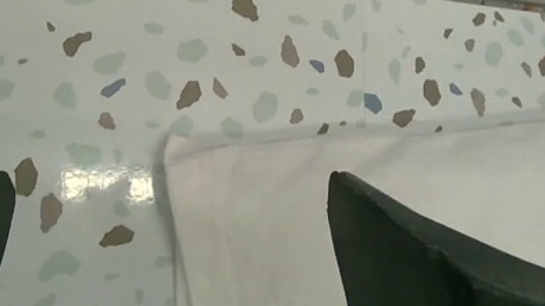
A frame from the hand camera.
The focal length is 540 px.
Query: tcp to the white cloth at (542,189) along the approach axis, how far
Result: 128mm.
Query: Would you say the white cloth is left or right of the gripper?
Result: Right.
